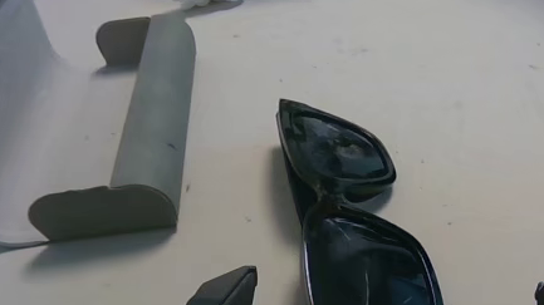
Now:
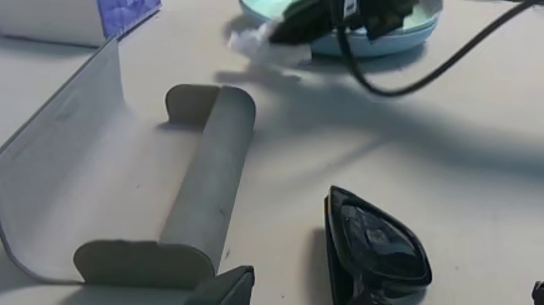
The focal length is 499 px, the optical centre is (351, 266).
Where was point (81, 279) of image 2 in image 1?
[44, 238]
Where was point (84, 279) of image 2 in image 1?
[47, 237]
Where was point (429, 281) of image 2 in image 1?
[393, 179]
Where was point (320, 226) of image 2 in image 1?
[277, 143]
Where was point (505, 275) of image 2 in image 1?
[472, 161]
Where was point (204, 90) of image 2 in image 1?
[134, 24]
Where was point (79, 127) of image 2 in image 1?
[8, 84]
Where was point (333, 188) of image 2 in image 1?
[282, 102]
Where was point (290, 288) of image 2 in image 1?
[255, 210]
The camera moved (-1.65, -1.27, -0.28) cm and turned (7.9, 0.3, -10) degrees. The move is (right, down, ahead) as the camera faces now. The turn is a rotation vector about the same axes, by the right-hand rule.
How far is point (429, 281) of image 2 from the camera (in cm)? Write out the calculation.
In image 1: (393, 179)
Lens distortion: small
Without the rotation = (393, 179) rotated by (-7.9, -0.3, 10) degrees = (398, 257)
Disparity in x = 398 - 429 = -31 px
Pixels from centre = 398 - 351 = 47 px
Depth = (focal length · move right - pixels from centre · move ahead) / disparity = (499 · (-1.65) - 47 · (-0.28)) / (-31) = (-823.35 - (-13.16)) / (-31) = -810.19 / (-31) = 26.1 cm
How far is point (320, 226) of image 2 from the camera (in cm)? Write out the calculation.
In image 1: (277, 143)
Lens distortion: small
Without the rotation = (277, 143) rotated by (-7.9, -0.3, 10) degrees = (292, 203)
Disparity in x = 292 - 320 = -28 px
Pixels from centre = 292 - 351 = -59 px
Depth = (focal length · move right - pixels from centre · move ahead) / disparity = (499 · (-1.65) - (-59) · (-0.28)) / (-28) = (-823.35 - 16.52) / (-28) = -839.87 / (-28) = 30.0 cm
